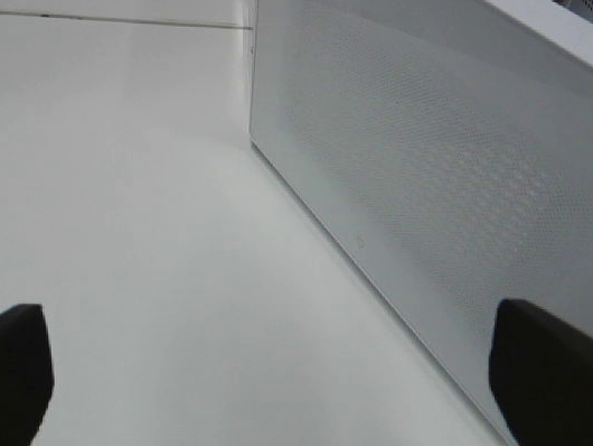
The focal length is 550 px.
Pixel [383, 95] lies at roughly 34 centimeters from the camera.
Looking at pixel [0, 79] and pixel [489, 192], the camera sits closer to pixel [489, 192].
Compared with pixel [431, 49], pixel [263, 269] is farther from the lens by 14 centimeters.
The camera depth at pixel [197, 414] is 36 centimeters.
Along the camera's viewing axis, pixel [366, 72] is 35 centimeters out.
Measured point to point, pixel [366, 72] and pixel [431, 49] are 6 centimeters apart.
Between pixel [383, 95] and pixel [263, 269], the distance is 17 centimeters.
